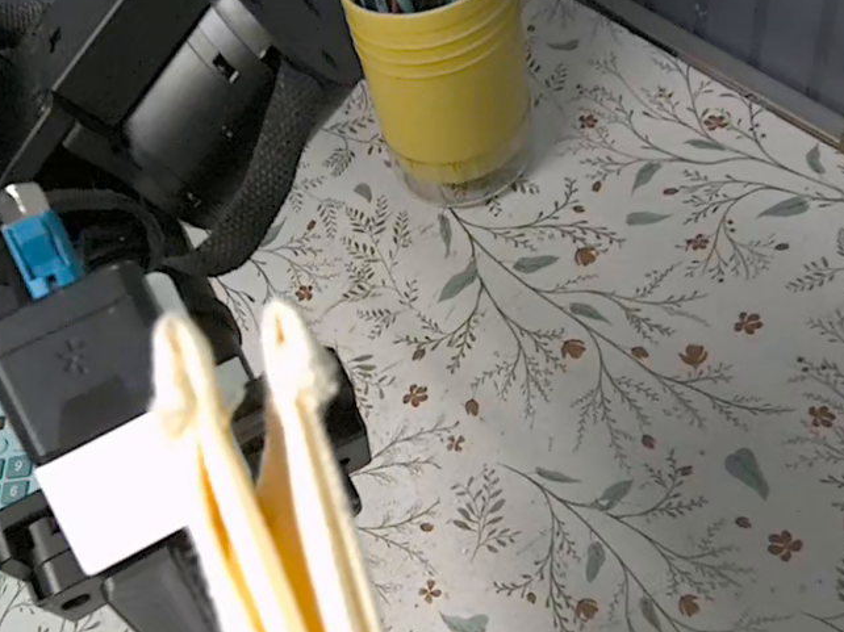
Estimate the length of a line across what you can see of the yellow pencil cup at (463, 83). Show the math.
Actual size ~ 10.1 cm
Opposite edges: (377, 110), (527, 65)
Size in the image = sqrt((527 - 377)**2 + (110 - 65)**2) = 157 px
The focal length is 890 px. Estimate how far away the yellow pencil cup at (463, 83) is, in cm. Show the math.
Distance = focal length * actual size / size in the image = 890 * 10.1 / 157 = 57.3 cm
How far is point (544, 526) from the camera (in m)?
0.51
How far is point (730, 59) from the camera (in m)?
0.67
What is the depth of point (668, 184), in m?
0.62
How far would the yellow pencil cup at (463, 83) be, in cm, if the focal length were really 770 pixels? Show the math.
Distance = focal length * actual size / size in the image = 770 * 10.1 / 157 = 49.5 cm
